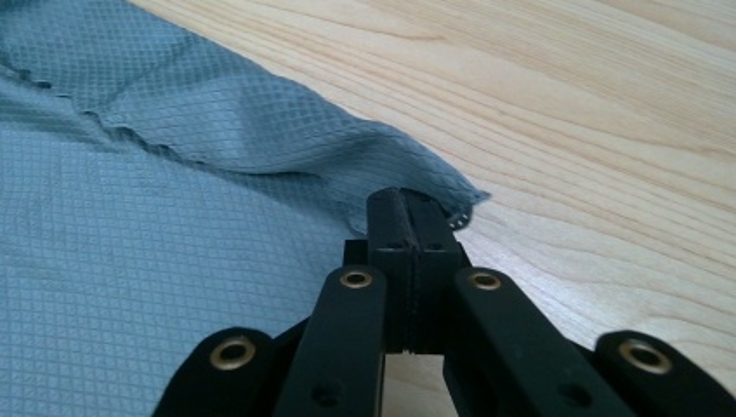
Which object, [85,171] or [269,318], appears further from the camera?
[85,171]

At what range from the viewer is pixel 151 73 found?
0.455ft

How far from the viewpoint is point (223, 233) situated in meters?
0.102

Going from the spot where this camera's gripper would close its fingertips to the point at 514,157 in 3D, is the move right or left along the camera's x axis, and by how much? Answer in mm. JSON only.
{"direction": "right", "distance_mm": 43}

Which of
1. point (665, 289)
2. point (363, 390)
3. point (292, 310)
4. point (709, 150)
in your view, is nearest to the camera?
point (363, 390)

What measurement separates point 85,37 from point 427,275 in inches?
6.29

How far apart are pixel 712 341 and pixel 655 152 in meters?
0.064

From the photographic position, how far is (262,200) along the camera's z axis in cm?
10.9

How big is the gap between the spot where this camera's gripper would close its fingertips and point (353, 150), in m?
0.028

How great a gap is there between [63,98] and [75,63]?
1.6cm

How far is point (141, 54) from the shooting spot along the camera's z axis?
142 millimetres

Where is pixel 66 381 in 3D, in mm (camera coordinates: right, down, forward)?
(-82, 47, 102)

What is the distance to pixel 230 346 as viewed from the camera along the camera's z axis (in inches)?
2.38

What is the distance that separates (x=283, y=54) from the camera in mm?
153

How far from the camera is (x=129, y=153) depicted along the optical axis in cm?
11.9

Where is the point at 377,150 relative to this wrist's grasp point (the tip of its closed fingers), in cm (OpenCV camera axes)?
(-0.6, -2.4, 0.1)

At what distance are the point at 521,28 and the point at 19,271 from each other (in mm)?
201

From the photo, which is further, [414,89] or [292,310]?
[414,89]

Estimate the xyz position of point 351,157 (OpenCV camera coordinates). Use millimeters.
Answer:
(-5, -16, 115)

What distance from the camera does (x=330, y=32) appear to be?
0.158m

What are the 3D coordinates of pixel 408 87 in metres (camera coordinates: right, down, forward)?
(0.016, -0.046, 0.146)

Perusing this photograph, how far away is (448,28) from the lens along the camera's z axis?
0.159 meters

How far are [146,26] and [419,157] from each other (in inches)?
4.85

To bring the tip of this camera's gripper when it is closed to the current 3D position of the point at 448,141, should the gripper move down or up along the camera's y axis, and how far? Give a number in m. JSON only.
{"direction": "up", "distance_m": 0.030}

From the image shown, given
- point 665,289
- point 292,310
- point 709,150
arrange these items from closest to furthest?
point 292,310 → point 665,289 → point 709,150

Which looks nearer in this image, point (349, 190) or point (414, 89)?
point (349, 190)

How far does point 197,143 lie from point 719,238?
0.169 m
